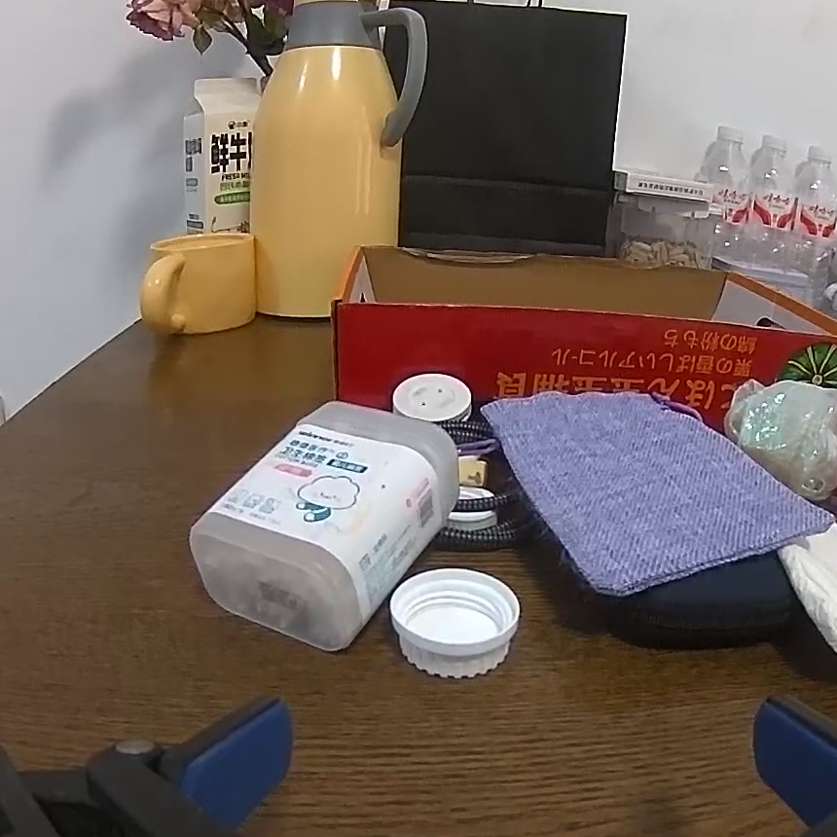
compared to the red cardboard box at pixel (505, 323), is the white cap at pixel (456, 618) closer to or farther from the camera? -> Closer
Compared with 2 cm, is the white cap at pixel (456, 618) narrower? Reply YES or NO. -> NO
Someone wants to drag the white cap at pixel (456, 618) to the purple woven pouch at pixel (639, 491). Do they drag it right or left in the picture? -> Right
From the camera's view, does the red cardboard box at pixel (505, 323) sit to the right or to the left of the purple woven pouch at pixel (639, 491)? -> Left
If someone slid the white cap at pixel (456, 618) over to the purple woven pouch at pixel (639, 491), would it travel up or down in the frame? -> Up
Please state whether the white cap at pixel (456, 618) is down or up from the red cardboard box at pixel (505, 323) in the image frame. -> Down
